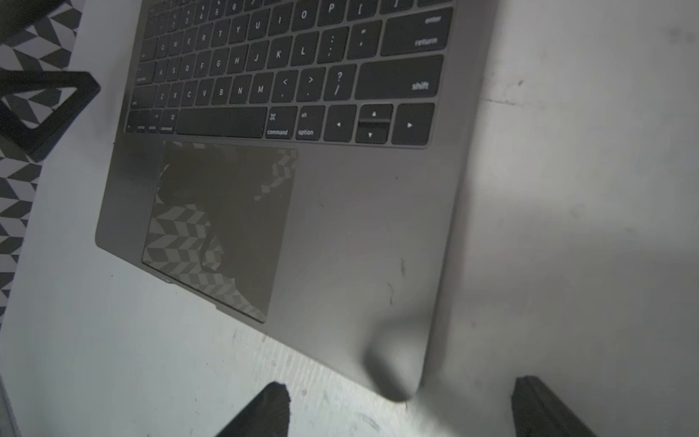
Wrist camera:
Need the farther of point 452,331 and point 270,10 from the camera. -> Depth comparison of point 452,331 and point 270,10: the farther is point 270,10.
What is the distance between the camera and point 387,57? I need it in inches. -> Point 387,57 is at a depth of 5.0 in.
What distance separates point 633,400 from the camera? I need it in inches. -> Point 633,400 lies at roughly 3.0 in from the camera.
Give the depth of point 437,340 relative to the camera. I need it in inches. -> From where the picture was taken, point 437,340 is about 4.2 in away.
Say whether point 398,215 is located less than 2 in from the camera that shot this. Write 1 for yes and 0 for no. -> 0
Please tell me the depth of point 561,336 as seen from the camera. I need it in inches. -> The distance between the lens and point 561,336 is 3.4 in.
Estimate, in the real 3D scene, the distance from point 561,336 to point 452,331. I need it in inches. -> A string stretched from point 561,336 to point 452,331 would measure 1.4 in.
